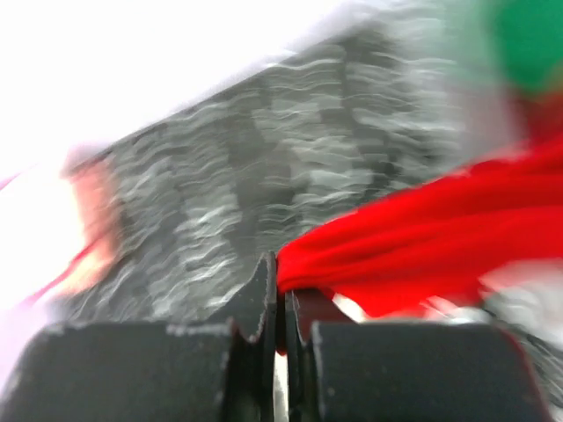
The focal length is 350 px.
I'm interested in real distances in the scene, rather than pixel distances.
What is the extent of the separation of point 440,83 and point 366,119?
8.8 cm

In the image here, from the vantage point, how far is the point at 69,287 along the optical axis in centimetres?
70.9

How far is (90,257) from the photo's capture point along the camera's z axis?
2.188 feet

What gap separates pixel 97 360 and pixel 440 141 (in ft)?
1.31

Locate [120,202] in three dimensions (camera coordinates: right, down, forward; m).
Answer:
(-0.327, -0.024, 0.679)

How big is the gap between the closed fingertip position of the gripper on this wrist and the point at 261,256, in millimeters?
351

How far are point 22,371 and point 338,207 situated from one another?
0.42 metres

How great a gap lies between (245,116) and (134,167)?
0.28 meters

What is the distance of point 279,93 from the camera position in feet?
1.58

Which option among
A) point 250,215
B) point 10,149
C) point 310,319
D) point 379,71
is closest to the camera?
point 310,319

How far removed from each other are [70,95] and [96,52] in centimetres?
11.4

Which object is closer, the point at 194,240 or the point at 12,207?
the point at 194,240

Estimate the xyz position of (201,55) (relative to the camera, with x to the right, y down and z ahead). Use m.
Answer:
(-0.106, -0.204, 0.438)

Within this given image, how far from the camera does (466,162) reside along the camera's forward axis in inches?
14.15

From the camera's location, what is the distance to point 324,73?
0.45 metres

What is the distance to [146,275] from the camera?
0.64 m

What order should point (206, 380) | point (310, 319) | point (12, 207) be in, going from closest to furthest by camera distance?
point (206, 380), point (310, 319), point (12, 207)

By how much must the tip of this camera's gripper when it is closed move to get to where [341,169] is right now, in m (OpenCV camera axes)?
(0.073, -0.077, 0.284)

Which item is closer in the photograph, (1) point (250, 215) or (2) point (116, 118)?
(1) point (250, 215)

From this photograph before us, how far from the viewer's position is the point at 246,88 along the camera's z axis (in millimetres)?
511

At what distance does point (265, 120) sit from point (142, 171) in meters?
0.28

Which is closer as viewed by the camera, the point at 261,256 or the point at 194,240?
the point at 261,256

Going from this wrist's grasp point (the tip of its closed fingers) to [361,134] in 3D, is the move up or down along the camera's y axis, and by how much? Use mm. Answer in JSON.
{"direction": "up", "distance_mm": 117}

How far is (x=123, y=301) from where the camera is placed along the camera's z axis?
0.67 m

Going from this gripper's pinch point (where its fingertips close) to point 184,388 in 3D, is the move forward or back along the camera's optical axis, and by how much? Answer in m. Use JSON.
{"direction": "back", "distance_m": 0.113}

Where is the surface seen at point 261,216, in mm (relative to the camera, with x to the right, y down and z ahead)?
(-34, 3, 498)

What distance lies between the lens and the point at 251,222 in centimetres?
50.8
